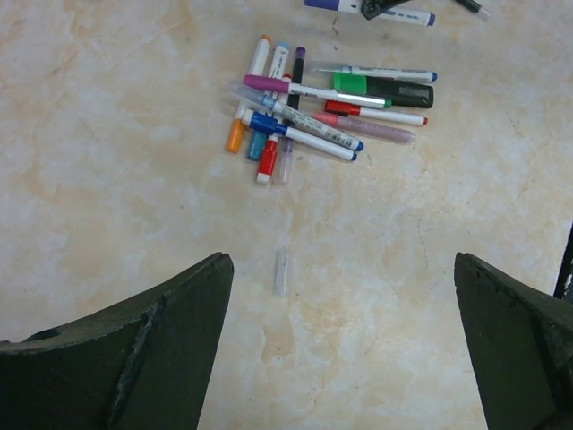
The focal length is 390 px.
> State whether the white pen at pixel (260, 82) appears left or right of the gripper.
Left
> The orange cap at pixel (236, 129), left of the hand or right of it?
Left
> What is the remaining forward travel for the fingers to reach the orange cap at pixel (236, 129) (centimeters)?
20.6 cm
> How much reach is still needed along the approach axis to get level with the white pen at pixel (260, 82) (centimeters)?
23.7 cm
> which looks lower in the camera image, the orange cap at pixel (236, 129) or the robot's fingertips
The robot's fingertips
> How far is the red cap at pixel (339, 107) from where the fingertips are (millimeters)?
255 mm
